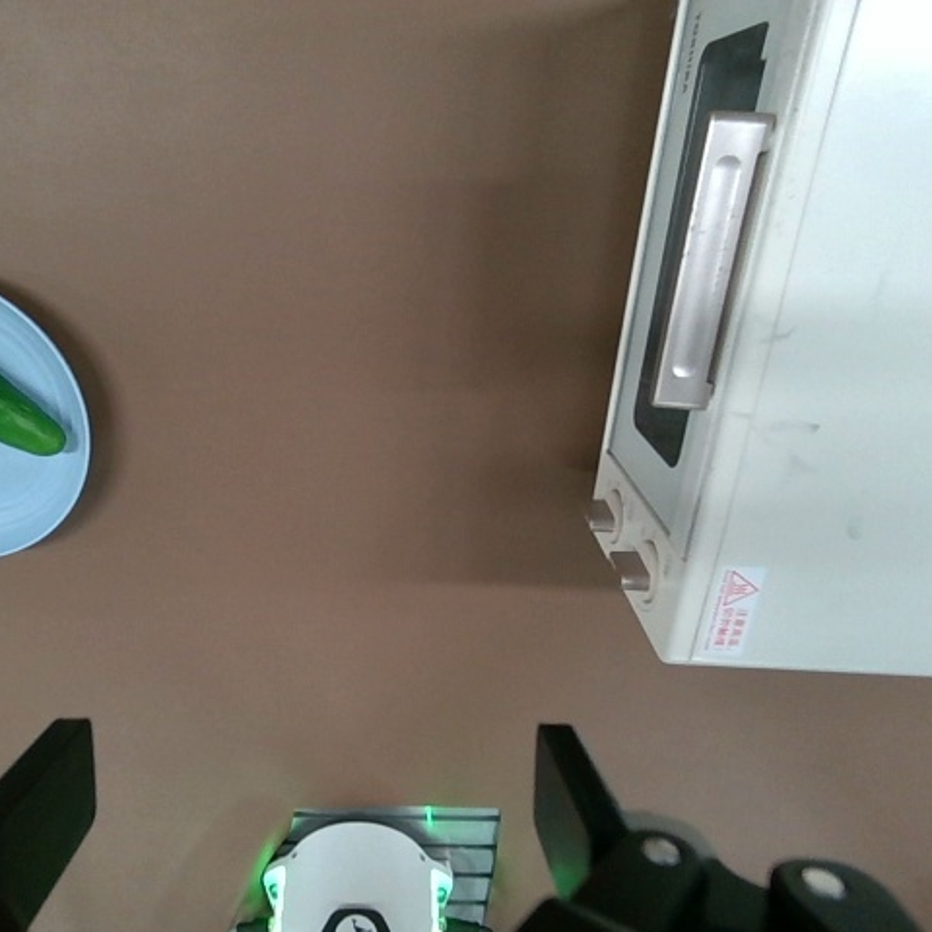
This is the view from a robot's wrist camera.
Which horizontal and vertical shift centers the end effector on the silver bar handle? right by 162mm, then up by 124mm
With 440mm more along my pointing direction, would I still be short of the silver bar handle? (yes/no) no
